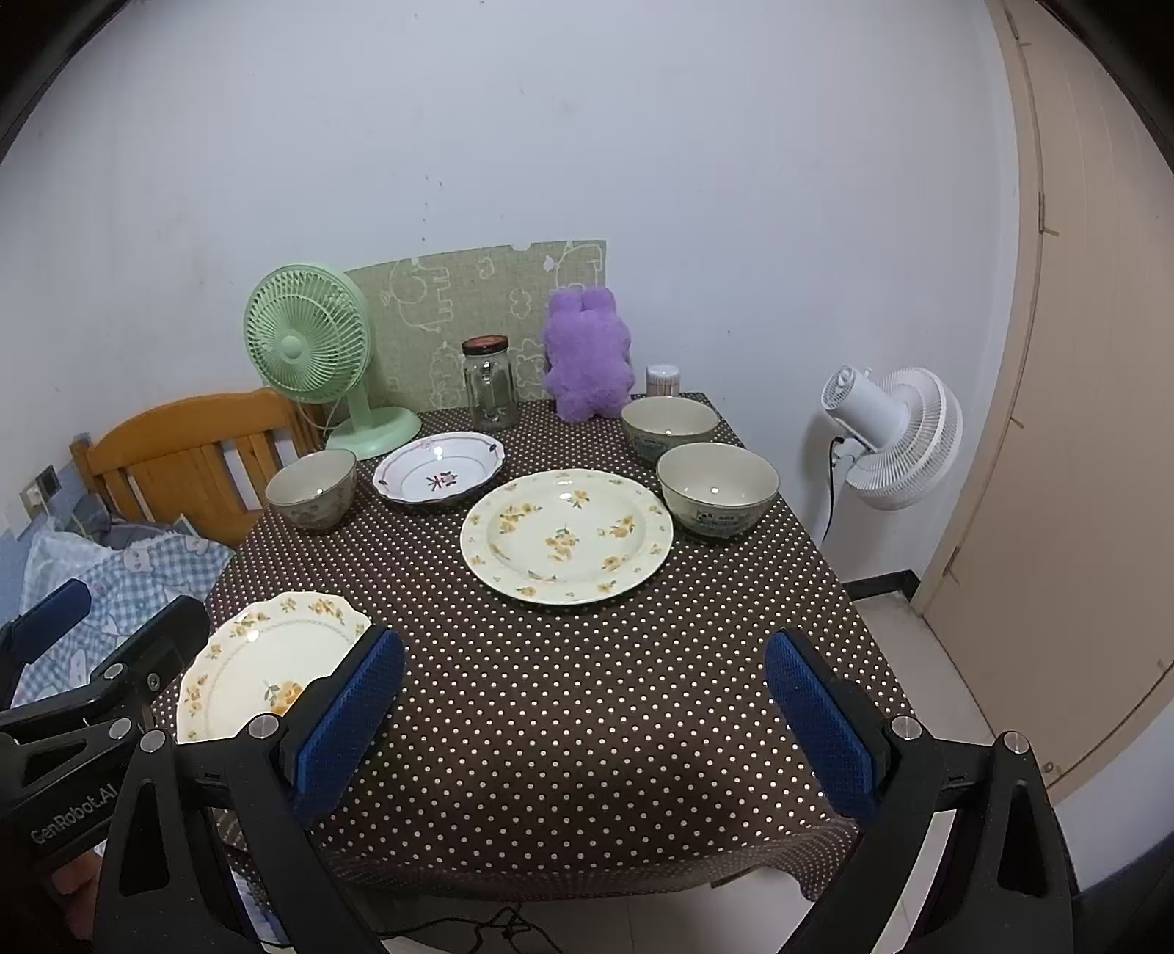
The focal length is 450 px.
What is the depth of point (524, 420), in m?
0.720
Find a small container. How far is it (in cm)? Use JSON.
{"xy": [491, 389], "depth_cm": 63.7}
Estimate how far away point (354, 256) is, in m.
0.610
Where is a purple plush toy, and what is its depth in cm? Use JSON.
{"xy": [585, 336], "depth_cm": 65.4}
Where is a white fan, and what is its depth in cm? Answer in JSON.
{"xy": [902, 422], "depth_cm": 64.1}
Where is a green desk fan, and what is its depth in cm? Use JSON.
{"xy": [307, 329], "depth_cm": 47.9}
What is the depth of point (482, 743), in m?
0.283
